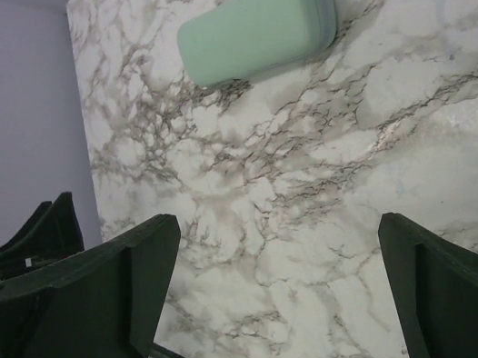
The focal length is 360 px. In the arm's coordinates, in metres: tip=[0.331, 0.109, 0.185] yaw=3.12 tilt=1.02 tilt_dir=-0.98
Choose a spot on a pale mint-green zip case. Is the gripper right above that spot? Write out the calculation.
Pale mint-green zip case: pixel (282, 22)
Spot straight below the gripper: (436, 182)
Offset right in the picture ≈ -0.110 m
Offset up in the picture ≈ 0.130 m
Picture right, in the arm's axes = (cos(yaw), sin(yaw)) = (cos(3.12), sin(3.12)) = (-1.000, 0.022)
Picture up, in the arm's axes = (-sin(yaw), cos(yaw)) = (-0.022, -1.000)
Move = offset right × picture right + offset up × picture up = -0.110 × (-1.000, 0.022) + 0.130 × (-0.022, -1.000) = (0.107, -0.132) m
Goal = tip + move = (0.331, 0.109) + (0.107, -0.132) = (0.438, -0.023) m
Length of the move = √(0.107² + (-0.132)²) = 0.170 m
Lined up (within 0.02 m)? 0.170 ≥ 0.02, so no
